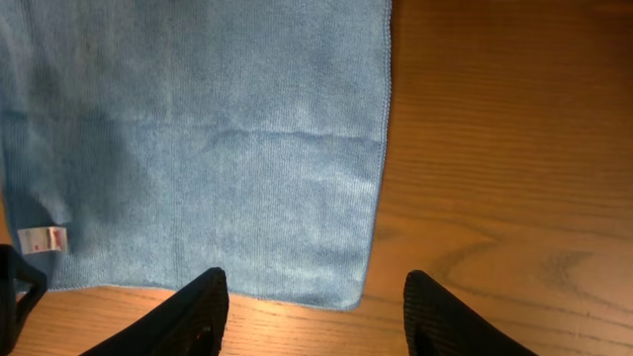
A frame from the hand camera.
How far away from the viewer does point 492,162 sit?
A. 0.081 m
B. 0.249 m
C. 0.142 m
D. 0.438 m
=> B. 0.249 m
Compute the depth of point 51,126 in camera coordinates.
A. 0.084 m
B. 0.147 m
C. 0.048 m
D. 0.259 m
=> D. 0.259 m
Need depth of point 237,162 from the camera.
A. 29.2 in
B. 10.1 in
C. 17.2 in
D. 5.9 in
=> B. 10.1 in
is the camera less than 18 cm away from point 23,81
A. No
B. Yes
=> A. No
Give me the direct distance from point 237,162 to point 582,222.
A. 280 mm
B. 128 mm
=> A. 280 mm
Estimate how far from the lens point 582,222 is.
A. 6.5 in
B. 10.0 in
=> B. 10.0 in
